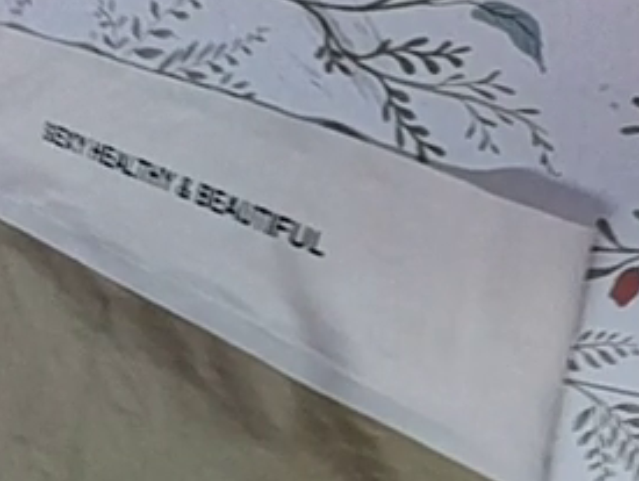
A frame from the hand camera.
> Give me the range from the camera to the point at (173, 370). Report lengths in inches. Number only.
10.1
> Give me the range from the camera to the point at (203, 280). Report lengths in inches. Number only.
10.0
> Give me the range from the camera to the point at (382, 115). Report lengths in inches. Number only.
9.0
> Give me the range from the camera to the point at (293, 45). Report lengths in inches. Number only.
9.6
